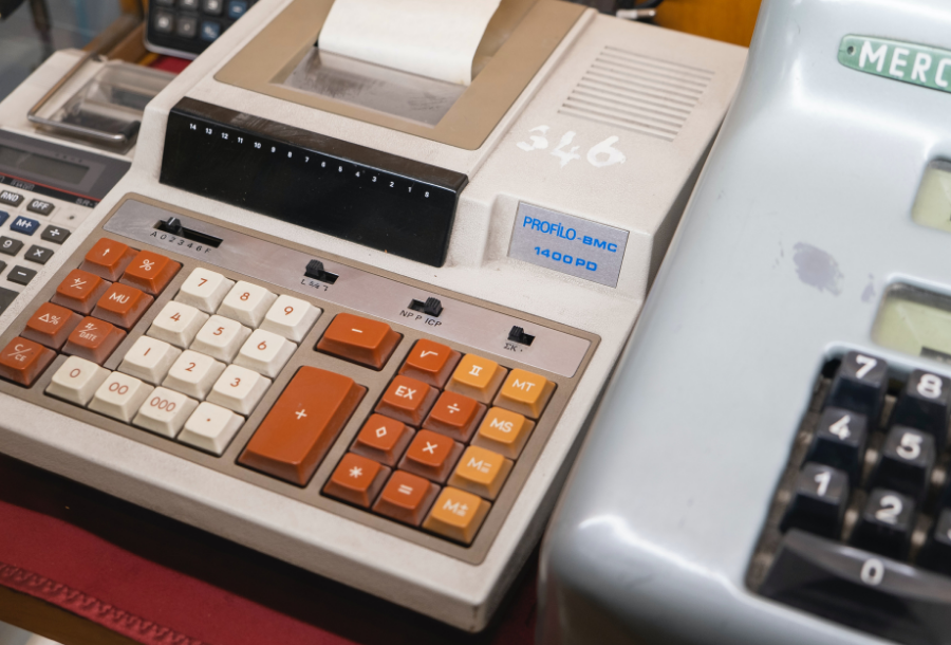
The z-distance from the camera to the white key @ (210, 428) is 504 millimeters.
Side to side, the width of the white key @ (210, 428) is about 19 millimeters.
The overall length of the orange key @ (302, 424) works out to 46 millimeters.
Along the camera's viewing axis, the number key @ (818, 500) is 386 millimeters out.
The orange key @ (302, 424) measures 26 millimeters across.
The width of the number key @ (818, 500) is 16 millimeters.
